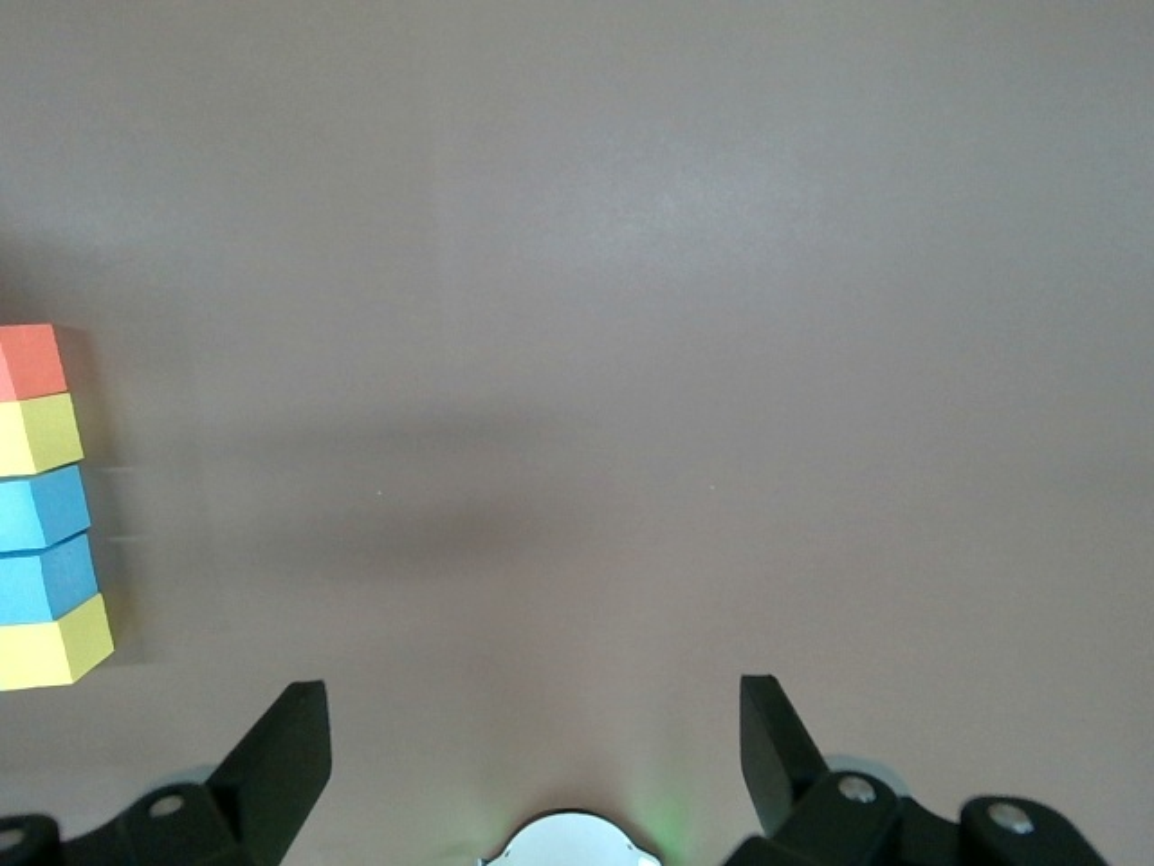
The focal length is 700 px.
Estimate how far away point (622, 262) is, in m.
0.607
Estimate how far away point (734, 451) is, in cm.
64.3
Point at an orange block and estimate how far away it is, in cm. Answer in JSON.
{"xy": [29, 352], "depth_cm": 57.4}
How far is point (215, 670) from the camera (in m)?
0.675
